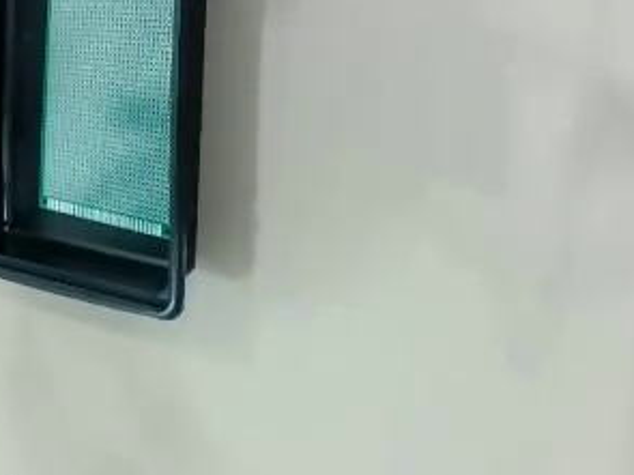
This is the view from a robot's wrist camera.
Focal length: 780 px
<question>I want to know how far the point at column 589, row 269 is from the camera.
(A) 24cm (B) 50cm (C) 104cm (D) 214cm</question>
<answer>(A) 24cm</answer>
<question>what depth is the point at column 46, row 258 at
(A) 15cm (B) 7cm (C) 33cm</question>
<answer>(C) 33cm</answer>
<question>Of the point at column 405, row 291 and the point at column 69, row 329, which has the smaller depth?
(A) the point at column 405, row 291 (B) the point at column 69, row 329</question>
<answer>(A) the point at column 405, row 291</answer>
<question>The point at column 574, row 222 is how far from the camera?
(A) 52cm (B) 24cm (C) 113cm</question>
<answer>(B) 24cm</answer>
